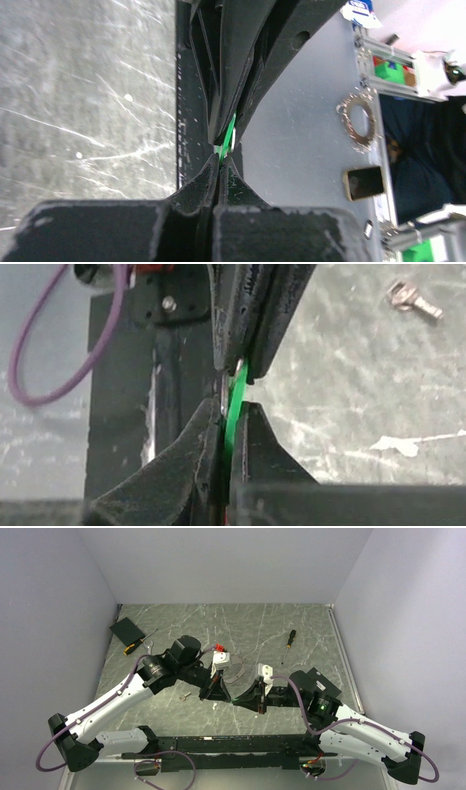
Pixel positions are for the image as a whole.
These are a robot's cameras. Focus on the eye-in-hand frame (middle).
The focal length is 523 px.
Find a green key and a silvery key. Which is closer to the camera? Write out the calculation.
Green key: pixel (237, 402), depth ≈ 13.5 cm
Silvery key: pixel (413, 299), depth ≈ 45.4 cm
Depths: 13.5 < 45.4
Closer: green key
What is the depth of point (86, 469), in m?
0.41
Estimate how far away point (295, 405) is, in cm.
42.0
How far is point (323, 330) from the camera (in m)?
0.45
